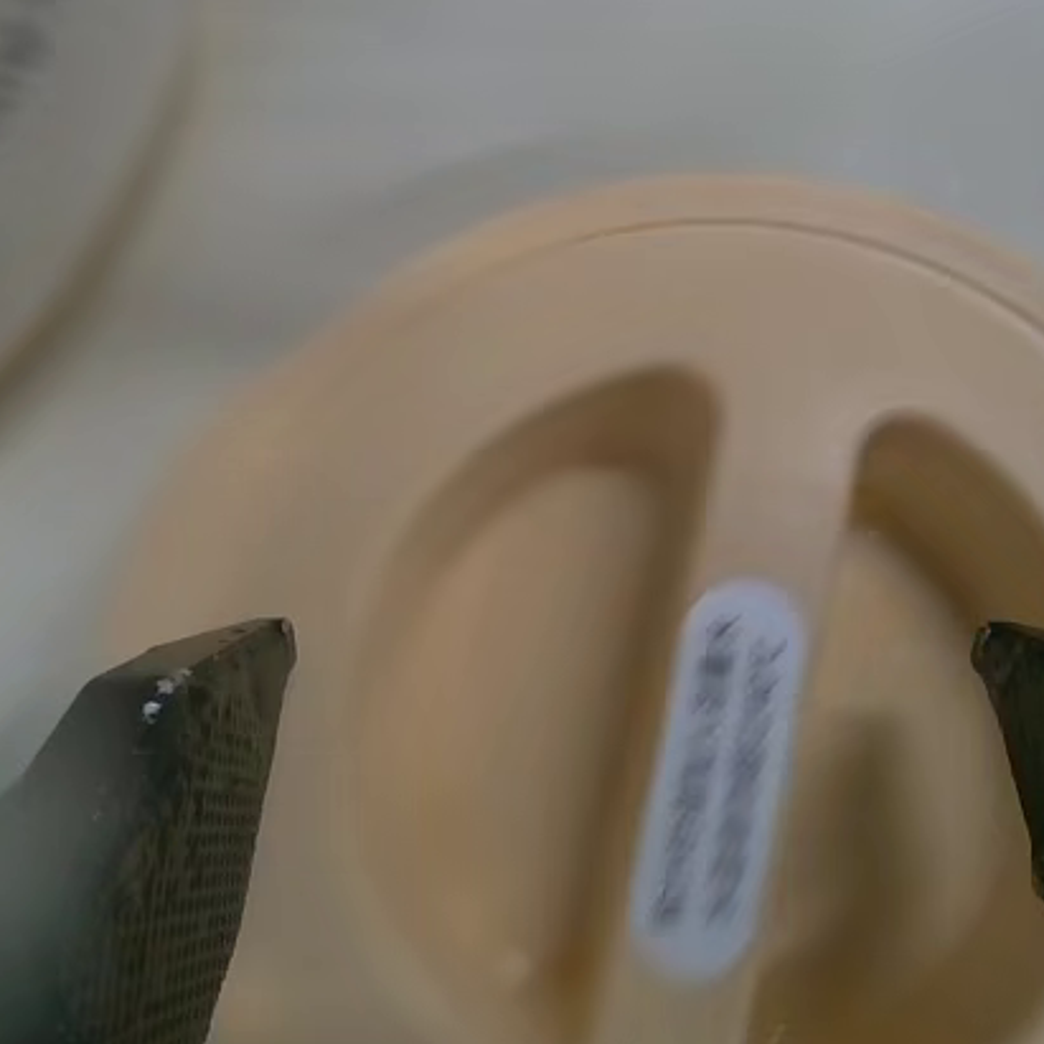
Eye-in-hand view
[INFO] the white sticker at x=737, y=666 tip-to-tip length: 3.8 cm
[INFO] true width of the white sticker at x=737, y=666: 1.2 cm
[INFO] measured depth of the white sticker at x=737, y=666: 9.6 cm
